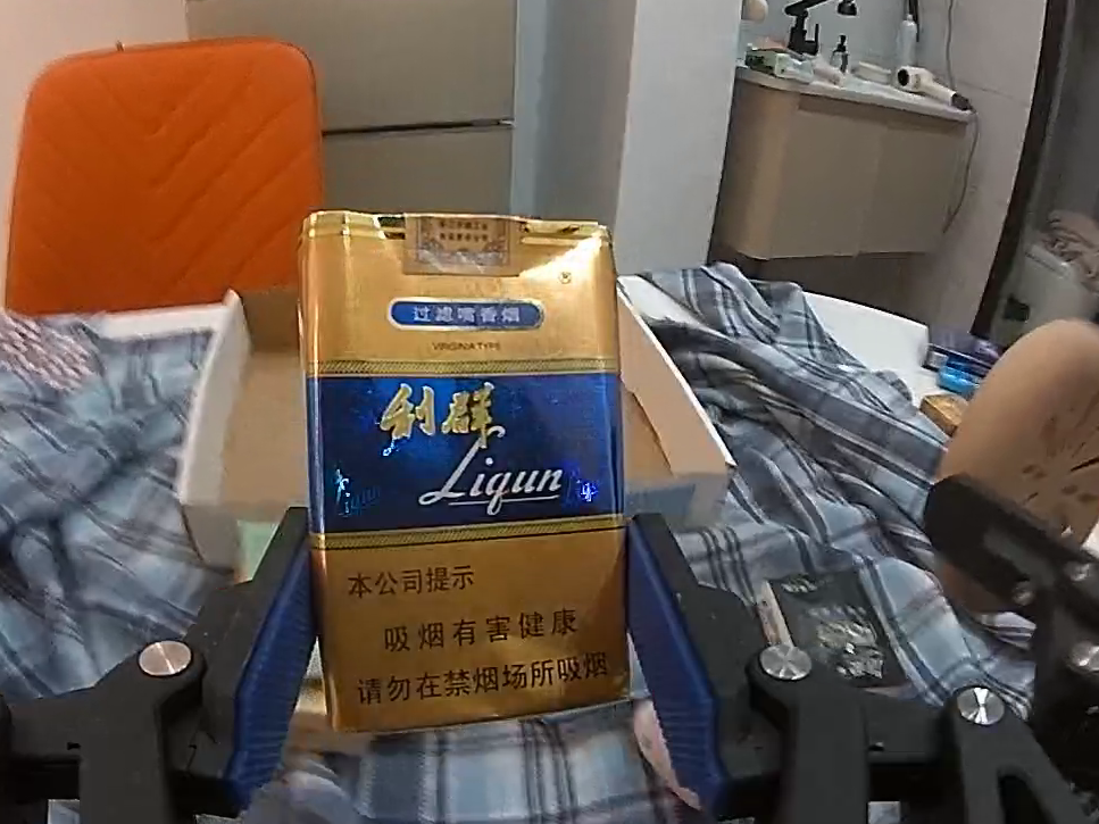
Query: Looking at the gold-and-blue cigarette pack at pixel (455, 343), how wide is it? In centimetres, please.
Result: 5 cm
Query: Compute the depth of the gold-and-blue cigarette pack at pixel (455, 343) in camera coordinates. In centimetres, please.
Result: 11 cm
